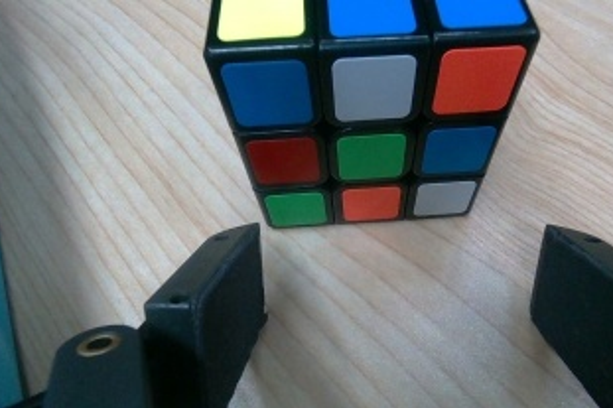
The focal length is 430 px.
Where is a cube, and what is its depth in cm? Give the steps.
Pixel: (373, 109)
Edges: (227, 114), (507, 114)
Apparent size = 507 - 227 = 280 px
True size ≈ 5.1 cm
Distance from the camera = focal length * true size / apparent size = 430 * 5.1 / 280 = 7.8 cm
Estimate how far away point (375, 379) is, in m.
0.10
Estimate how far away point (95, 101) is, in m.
0.14
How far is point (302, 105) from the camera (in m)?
0.08
